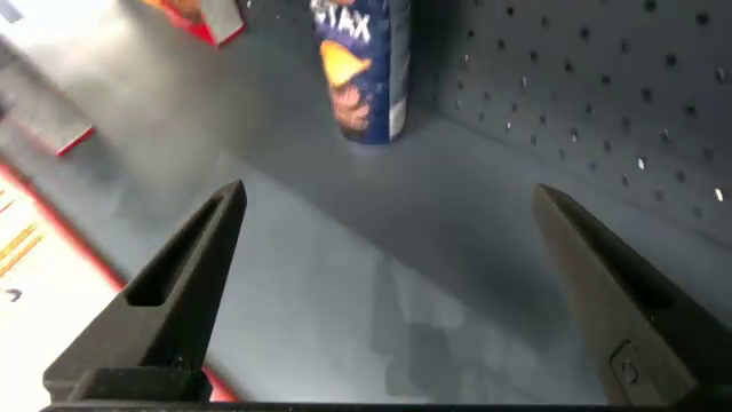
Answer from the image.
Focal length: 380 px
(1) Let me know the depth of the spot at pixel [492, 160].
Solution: about 13.1 inches
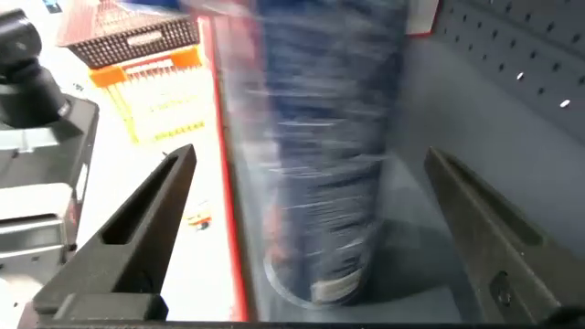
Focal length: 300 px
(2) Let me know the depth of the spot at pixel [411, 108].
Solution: about 11.9 inches
